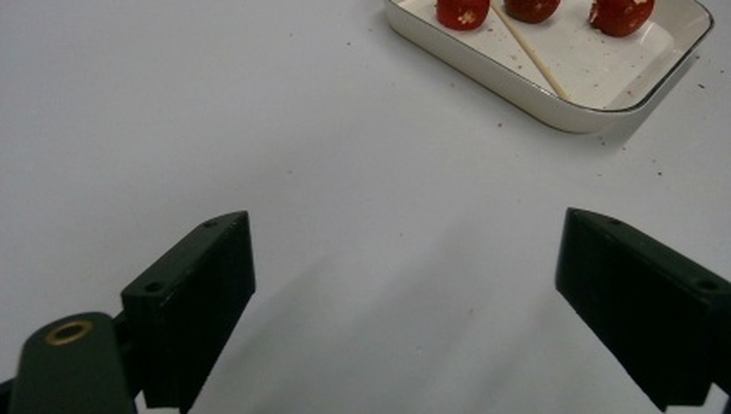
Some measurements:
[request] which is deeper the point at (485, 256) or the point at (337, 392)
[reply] the point at (485, 256)
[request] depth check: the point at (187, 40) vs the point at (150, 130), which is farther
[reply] the point at (187, 40)
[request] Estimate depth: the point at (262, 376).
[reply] 10.8 centimeters
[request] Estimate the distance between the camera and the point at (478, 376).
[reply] 11.1 centimeters
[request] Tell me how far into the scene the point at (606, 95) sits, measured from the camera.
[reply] 18.7 centimeters
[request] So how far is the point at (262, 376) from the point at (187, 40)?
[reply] 17.5 centimeters
